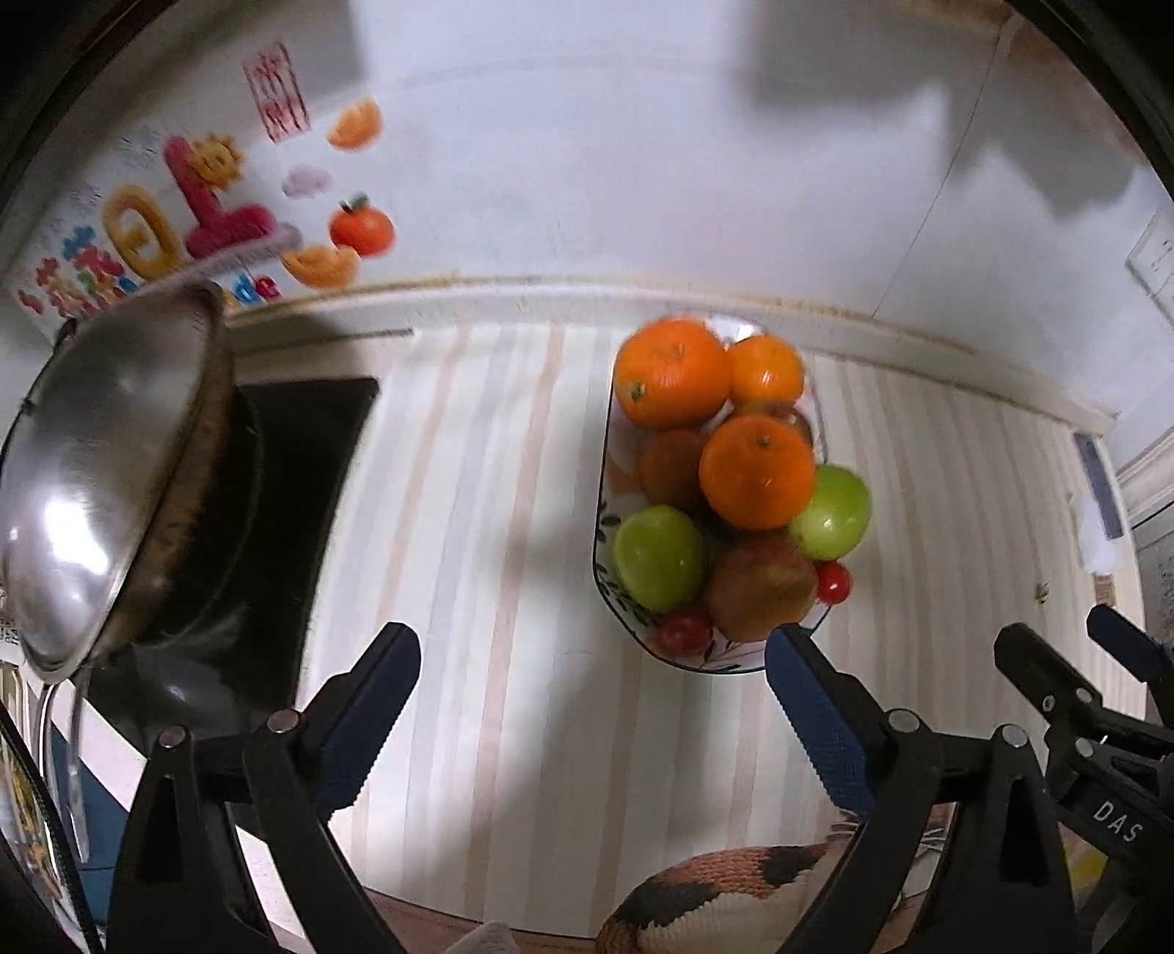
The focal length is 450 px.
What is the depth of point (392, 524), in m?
0.305
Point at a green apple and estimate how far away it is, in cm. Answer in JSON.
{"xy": [658, 548], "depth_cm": 23.6}
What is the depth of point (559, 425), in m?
0.334
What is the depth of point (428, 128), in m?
0.210
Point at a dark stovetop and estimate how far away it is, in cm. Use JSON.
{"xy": [263, 621], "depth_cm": 26.7}
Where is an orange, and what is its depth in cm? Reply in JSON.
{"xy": [756, 468], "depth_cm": 21.0}
